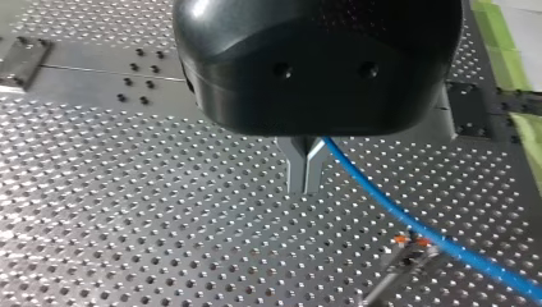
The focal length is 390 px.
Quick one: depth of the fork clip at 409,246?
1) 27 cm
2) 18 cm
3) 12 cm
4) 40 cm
1
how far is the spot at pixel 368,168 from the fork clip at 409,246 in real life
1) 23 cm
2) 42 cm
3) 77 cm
1
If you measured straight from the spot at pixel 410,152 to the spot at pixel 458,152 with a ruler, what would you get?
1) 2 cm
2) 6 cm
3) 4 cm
2
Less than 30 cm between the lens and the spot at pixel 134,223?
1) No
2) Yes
1
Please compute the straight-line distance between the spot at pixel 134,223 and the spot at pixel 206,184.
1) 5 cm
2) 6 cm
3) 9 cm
3
